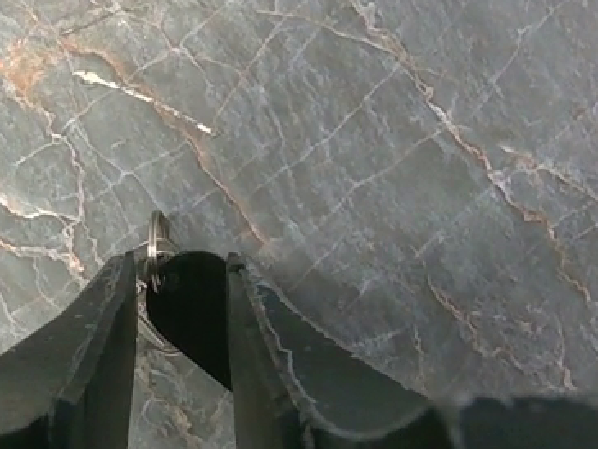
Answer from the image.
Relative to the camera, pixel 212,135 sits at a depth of 0.156 m.
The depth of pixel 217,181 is 0.157 m.
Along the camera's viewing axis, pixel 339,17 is 0.156 m out.
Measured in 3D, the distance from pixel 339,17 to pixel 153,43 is 0.041 m.
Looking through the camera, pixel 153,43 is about 0.153 m away.
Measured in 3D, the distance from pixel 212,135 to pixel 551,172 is 0.074 m.
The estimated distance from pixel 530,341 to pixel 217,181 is 0.077 m.
